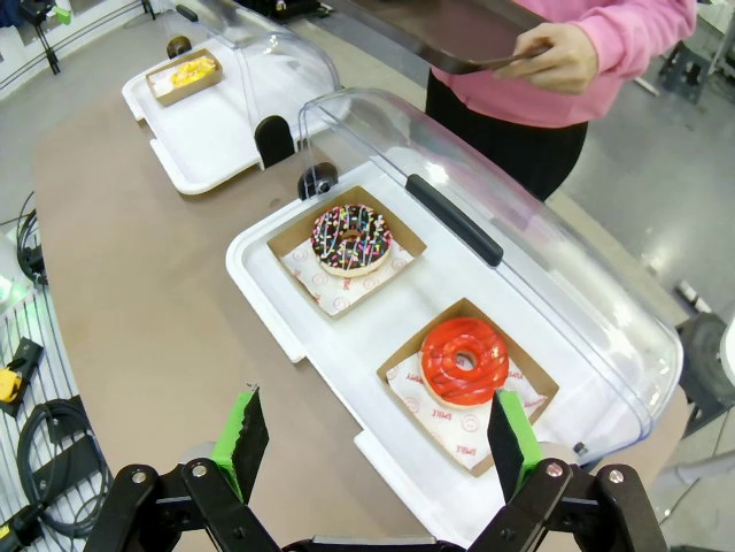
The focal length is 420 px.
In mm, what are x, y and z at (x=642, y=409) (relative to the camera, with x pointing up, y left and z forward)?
(-85, -186, 232)

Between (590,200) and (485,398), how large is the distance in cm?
171.4

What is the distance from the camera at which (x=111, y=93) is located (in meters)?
0.737

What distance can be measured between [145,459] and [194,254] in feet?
0.874

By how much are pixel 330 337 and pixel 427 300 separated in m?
0.118

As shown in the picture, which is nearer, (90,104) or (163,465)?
(163,465)

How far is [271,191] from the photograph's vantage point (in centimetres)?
56.6

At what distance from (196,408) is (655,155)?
2531mm

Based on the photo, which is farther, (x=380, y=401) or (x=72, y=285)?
(x=72, y=285)

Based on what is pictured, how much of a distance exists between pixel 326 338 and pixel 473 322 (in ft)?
0.518

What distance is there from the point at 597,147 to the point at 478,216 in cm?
210.6

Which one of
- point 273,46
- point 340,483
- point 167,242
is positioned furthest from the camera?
point 167,242

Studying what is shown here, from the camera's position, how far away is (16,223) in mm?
740

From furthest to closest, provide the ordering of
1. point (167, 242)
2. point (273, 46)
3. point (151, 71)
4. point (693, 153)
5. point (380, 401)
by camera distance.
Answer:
point (693, 153) > point (151, 71) > point (167, 242) > point (273, 46) > point (380, 401)

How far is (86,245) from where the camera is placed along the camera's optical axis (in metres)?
0.530

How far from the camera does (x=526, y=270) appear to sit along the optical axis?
27.8 centimetres

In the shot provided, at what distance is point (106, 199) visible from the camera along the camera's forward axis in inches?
22.62

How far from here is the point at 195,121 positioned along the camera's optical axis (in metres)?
0.651

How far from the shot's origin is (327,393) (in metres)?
0.426

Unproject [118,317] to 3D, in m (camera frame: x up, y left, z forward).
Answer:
(-0.043, 0.322, 0.470)

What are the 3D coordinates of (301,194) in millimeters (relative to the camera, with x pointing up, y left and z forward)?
(111, 83, 503)

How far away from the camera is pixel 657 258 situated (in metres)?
1.581
